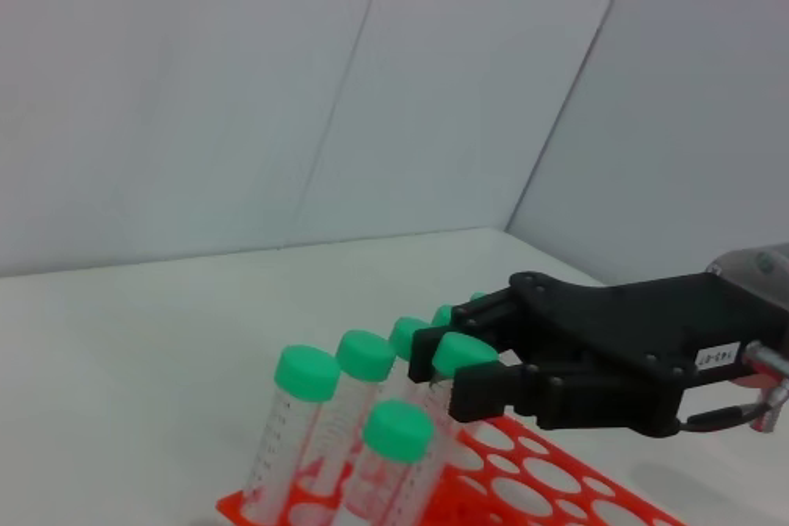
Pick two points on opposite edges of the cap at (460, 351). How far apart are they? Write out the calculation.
Real size ≈ 1.9 cm
Edges: (433, 362), (483, 343)
Apparent size = √((483 − 433)² + (362 − 343)²) = 53 px
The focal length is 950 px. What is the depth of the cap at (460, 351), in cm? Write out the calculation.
Distance = focal length × real size ÷ apparent size = 950 × 1.9 ÷ 53 = 34.1 cm
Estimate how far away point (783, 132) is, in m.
0.87
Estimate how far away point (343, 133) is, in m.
0.73
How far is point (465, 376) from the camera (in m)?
0.33
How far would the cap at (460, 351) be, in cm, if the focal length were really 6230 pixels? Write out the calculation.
Distance = focal length × real size ÷ apparent size = 6230 × 1.9 ÷ 53 = 223.3 cm
